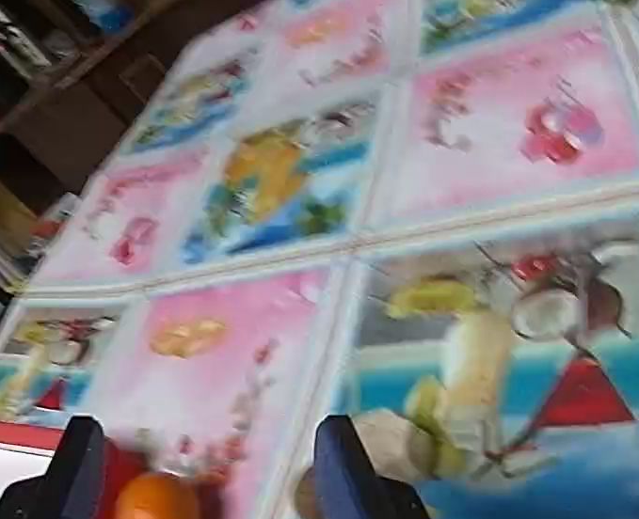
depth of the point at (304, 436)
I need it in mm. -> about 208 millimeters
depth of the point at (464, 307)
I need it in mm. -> about 211 millimeters
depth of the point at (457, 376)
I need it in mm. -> about 193 millimeters
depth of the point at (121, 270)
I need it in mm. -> about 376 millimeters
